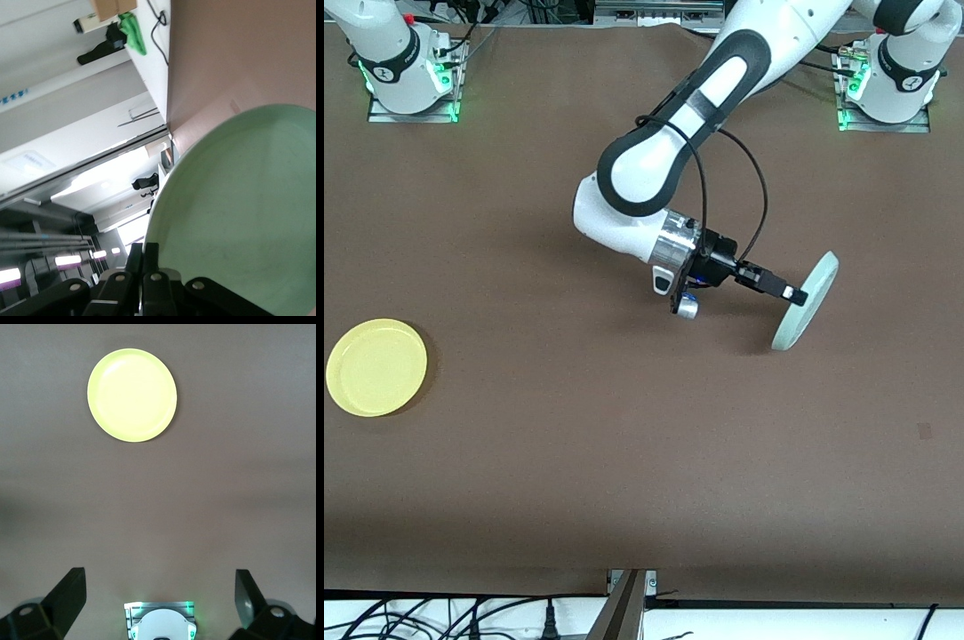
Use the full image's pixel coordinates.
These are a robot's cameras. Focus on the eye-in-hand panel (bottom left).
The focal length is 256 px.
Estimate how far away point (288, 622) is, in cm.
9.8
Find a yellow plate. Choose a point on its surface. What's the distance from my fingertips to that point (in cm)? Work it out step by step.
Where the fingertips would meet: at (163, 575), depth: about 16.4 cm
Yellow plate: at (133, 394), depth: about 54.0 cm
Forward = object depth - fingertip depth = 54.0 - 16.4 = 37.6 cm
Right of the fingertips: about -8.9 cm
Down from the fingertips: about -24.7 cm
Distance = sqrt(forward^2 + right^2 + down^2) = sqrt(37.6^2 + (-8.9)^2 + (-24.7)^2) = 45.9 cm
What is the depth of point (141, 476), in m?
0.599
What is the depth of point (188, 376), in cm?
53.3
